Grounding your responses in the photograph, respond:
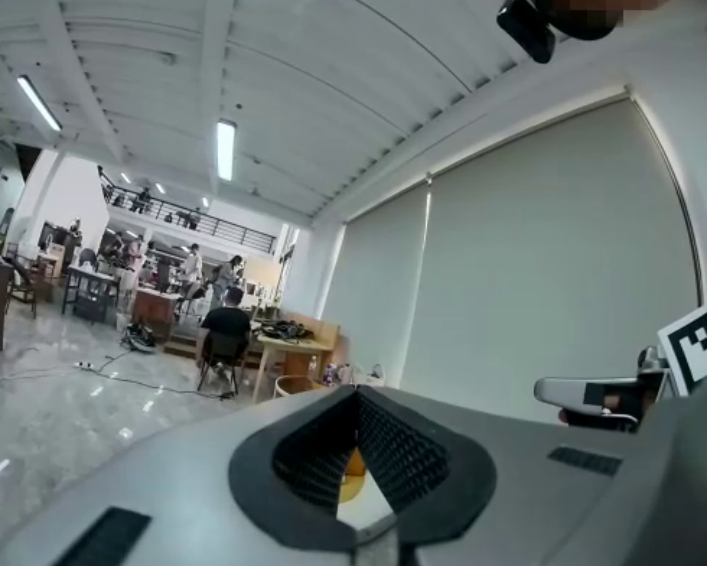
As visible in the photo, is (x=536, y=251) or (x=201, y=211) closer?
(x=536, y=251)

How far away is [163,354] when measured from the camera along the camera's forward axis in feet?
7.579

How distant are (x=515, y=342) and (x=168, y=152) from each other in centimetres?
448.5

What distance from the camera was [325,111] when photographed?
166.1 centimetres

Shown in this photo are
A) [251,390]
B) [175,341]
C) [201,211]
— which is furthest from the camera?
[201,211]

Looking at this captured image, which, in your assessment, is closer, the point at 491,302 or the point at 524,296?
the point at 524,296

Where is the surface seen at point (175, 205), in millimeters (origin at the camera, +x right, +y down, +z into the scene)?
(-3927, -1689, 3887)

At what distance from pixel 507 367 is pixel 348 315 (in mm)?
1738

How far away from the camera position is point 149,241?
12.206 ft

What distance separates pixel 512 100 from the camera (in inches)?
40.48

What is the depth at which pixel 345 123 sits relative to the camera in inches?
69.91

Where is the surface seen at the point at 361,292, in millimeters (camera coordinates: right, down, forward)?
(88, 105, 2408)

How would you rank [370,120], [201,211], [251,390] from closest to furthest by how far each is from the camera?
1. [370,120]
2. [251,390]
3. [201,211]

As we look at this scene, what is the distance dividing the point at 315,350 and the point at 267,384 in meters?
1.057

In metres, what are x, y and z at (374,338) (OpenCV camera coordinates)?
(0.200, 0.533, 2.056)

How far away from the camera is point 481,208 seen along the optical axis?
4.531 feet

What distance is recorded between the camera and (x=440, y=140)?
157.7cm

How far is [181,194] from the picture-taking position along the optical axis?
380.1 centimetres

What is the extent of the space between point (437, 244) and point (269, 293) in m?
4.112

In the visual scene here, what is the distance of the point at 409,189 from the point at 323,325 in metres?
1.799

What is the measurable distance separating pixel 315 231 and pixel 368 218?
58.49 inches

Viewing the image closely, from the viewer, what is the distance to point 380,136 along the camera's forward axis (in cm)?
187.5

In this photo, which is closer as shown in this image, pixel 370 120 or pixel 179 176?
pixel 370 120
